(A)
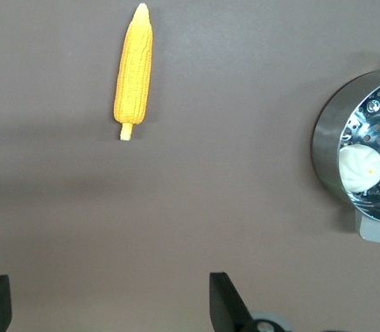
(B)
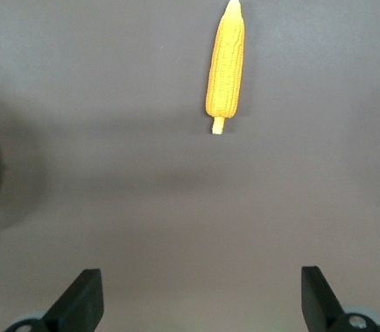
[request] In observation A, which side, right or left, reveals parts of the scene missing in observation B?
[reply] right
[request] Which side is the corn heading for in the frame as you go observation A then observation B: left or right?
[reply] right
